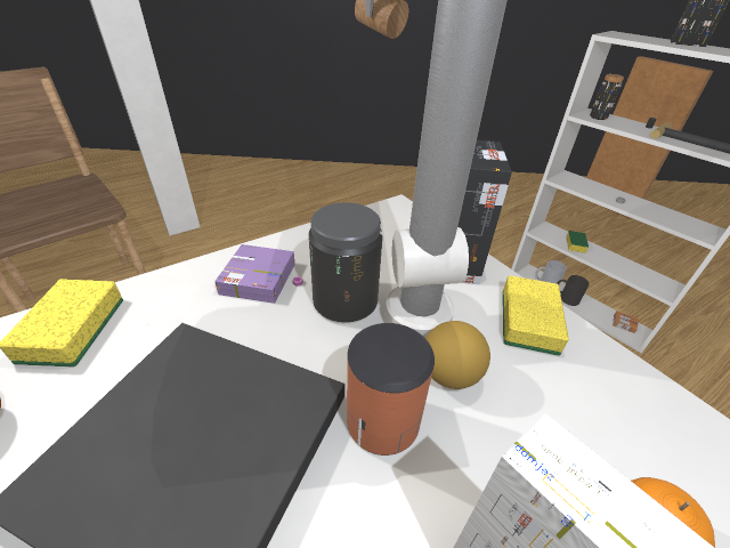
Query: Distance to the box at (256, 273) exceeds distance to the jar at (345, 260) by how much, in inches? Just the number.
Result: 3.9
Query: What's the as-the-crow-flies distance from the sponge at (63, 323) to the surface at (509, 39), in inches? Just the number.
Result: 104.0
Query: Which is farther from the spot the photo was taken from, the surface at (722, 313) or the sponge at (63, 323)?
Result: surface at (722, 313)
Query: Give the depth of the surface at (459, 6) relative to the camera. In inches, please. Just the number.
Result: 11.0
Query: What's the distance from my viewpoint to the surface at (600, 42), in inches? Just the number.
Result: 51.7
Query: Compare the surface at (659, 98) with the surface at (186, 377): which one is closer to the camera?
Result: surface at (186, 377)
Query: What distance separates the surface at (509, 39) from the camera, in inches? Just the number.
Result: 91.6
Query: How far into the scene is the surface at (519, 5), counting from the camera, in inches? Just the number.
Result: 87.4
